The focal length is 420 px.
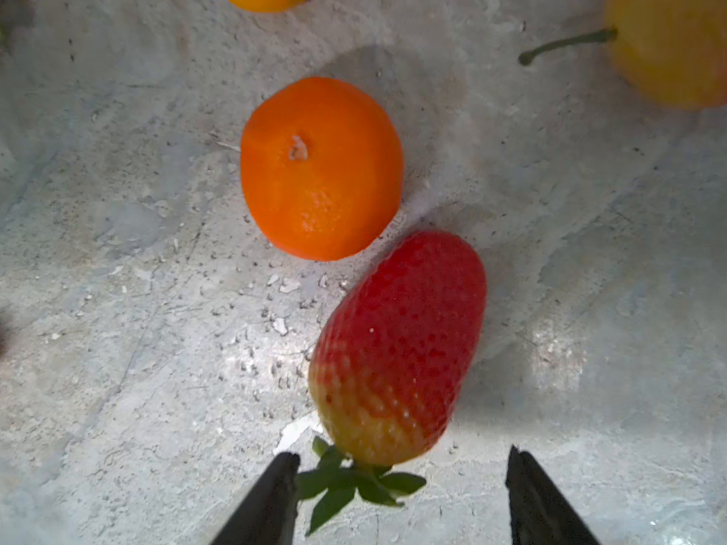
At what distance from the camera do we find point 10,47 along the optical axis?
0.14 meters

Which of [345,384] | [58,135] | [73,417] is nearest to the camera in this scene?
[345,384]

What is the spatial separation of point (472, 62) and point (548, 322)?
0.246ft

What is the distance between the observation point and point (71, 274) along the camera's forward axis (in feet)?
0.49

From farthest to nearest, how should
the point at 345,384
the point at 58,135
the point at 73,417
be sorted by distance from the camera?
the point at 73,417
the point at 58,135
the point at 345,384

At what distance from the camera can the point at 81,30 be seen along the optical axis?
13.2 centimetres

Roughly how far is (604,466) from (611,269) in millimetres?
59

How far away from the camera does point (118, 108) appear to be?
135 millimetres

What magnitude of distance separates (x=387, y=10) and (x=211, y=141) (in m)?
0.07

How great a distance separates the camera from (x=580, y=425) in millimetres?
130

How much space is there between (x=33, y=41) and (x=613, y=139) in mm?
179

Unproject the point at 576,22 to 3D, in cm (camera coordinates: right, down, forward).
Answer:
(5.9, -6.4, 10.6)

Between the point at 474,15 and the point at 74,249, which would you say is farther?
the point at 74,249

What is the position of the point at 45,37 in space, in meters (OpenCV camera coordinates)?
(-0.099, -0.069, 0.135)

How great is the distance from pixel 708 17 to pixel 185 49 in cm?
13.8

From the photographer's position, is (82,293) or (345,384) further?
(82,293)

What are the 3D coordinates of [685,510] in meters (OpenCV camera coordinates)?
(0.101, 0.070, 0.130)

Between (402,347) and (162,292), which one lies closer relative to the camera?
(402,347)

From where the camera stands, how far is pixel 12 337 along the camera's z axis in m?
0.16

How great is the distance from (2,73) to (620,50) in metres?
0.18

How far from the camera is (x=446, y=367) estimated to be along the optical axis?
0.355ft

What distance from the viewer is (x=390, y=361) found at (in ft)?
0.34

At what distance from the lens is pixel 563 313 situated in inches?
4.87
